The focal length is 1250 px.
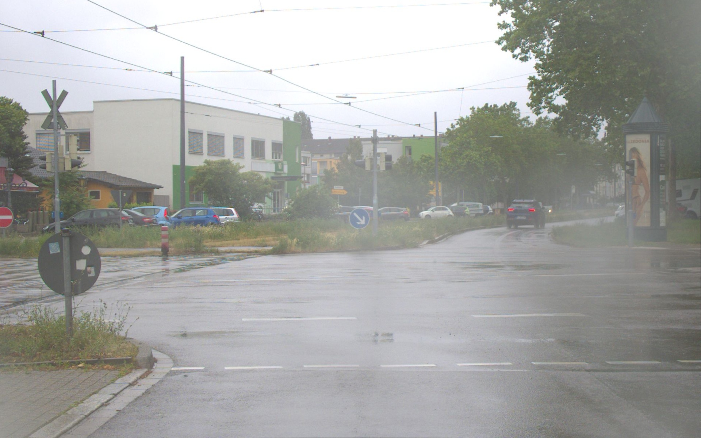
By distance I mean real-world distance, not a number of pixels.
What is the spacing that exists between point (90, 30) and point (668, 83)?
46.5 meters

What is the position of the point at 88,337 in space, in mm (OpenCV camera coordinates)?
(-2396, 1128, 11544)

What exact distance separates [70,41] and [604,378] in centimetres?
518

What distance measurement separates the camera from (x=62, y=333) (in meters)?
11.3

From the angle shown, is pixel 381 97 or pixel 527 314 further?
pixel 381 97

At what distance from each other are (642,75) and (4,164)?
3459cm

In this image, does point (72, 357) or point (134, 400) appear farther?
point (72, 357)

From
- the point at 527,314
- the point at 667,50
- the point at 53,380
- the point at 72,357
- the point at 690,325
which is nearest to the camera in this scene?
the point at 53,380

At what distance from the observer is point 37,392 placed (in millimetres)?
9469

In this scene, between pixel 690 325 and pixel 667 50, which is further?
pixel 667 50

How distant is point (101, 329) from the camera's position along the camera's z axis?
12.1 m

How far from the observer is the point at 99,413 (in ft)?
28.7

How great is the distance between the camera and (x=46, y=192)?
227 feet

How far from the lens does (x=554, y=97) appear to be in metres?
55.8

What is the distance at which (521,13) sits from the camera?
54.7m

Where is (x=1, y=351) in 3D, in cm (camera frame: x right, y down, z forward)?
(-310, 121, 1117)

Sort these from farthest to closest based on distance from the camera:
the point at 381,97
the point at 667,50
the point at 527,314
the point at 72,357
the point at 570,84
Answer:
the point at 570,84, the point at 667,50, the point at 381,97, the point at 527,314, the point at 72,357

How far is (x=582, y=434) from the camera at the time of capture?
26.2 ft

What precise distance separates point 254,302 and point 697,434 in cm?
1066

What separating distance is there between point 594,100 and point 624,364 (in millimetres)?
45354

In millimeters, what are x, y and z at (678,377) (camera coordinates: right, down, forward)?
(2822, 1385, 10702)

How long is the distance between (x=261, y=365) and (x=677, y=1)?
1784 inches

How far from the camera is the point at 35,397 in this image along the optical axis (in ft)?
30.6
